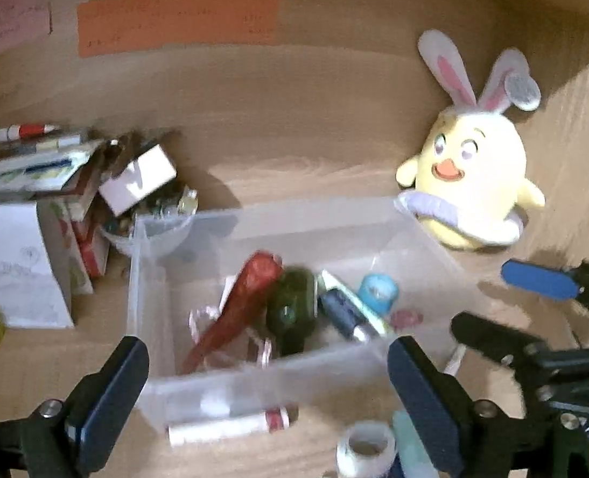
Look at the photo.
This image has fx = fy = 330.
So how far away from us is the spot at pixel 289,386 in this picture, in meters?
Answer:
0.197m
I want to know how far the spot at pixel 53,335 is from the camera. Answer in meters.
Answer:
0.239m
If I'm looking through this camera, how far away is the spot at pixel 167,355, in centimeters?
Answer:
24.0cm
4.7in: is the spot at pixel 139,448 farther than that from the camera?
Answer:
yes
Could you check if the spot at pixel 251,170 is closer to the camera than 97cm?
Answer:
yes
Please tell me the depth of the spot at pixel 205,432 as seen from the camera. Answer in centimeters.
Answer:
19.0cm
